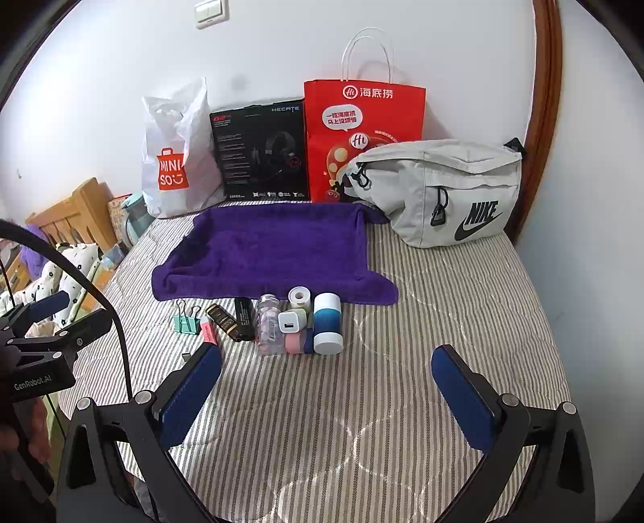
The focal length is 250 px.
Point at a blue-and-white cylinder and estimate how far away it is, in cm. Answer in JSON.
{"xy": [327, 322], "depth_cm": 30.0}
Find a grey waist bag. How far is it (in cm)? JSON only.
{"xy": [438, 188], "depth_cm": 34.9}
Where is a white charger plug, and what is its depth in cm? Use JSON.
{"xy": [290, 322], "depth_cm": 30.1}
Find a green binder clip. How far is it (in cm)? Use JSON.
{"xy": [185, 324], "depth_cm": 32.8}
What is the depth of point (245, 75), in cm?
40.3
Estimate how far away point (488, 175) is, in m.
0.377
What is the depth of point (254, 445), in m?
0.219
